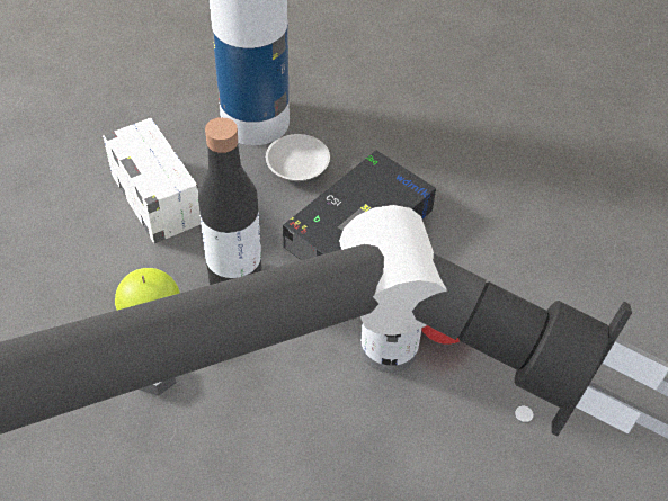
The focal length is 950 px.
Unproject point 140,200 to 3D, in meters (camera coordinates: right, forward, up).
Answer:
(-0.218, 1.063, 0.056)

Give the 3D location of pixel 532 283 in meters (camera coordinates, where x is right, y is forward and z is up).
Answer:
(0.222, 1.070, -0.037)

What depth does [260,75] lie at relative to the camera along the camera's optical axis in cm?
111.1

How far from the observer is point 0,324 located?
101.7 cm

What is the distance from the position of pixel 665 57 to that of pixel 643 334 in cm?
47.7

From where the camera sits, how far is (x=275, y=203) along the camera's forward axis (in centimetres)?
113.7

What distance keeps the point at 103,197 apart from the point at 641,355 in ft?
2.19

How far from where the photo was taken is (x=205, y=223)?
96.0 cm

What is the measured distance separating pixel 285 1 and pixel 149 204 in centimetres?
27.5

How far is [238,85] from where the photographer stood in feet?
3.68

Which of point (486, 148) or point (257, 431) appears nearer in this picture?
point (257, 431)

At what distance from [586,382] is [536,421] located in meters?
0.25

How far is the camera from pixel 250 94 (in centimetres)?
113.0

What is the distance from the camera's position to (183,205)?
1072mm

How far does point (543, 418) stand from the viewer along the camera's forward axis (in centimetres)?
96.2
